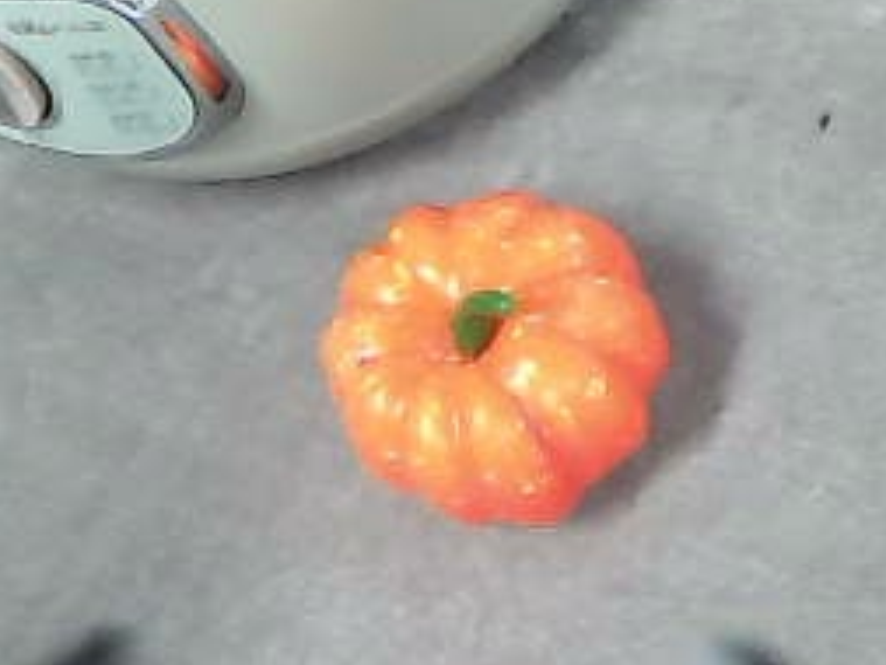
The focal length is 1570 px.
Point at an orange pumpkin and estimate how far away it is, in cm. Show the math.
Pixel: (495, 351)
Edge pixels: (342, 301), (646, 410)
Size in the image = sqrt((646 - 342)^2 + (410 - 301)^2) = 323 px
True size: about 7.8 cm
Distance = focal length * true size / size in the image = 1570 * 7.8 / 323 = 37.9 cm
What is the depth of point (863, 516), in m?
0.371
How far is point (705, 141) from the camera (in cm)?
42.6
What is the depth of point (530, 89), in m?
0.451
